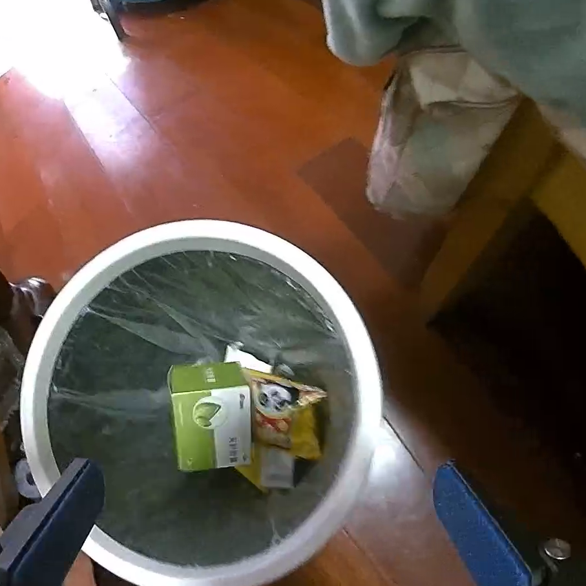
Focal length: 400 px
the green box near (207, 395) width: 6.7 centimetres
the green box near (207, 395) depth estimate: 33.9 centimetres
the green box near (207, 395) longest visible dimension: 9.5 centimetres
